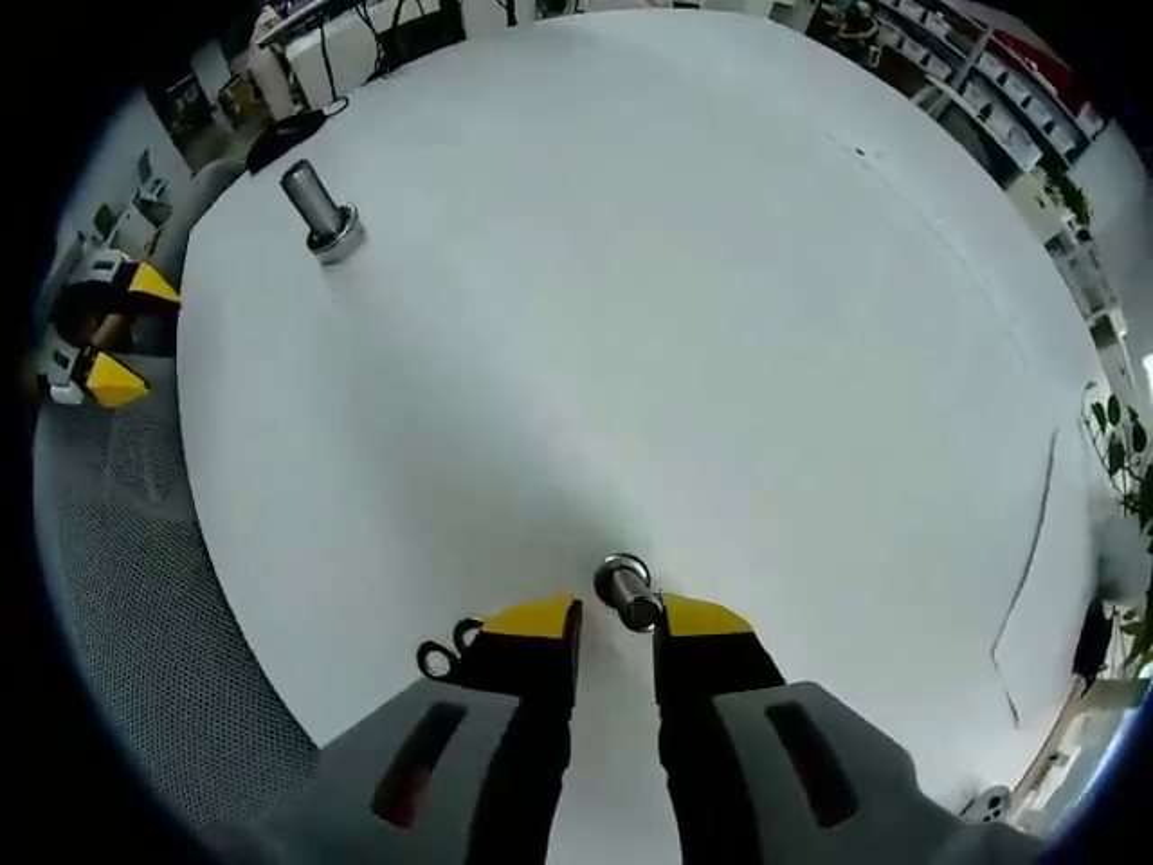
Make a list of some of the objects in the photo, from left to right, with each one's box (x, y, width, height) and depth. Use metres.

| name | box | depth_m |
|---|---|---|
| silver metal bolt | [281, 160, 83, 105] | 0.156 |
| black-handled scissors | [416, 616, 67, 63] | 0.123 |

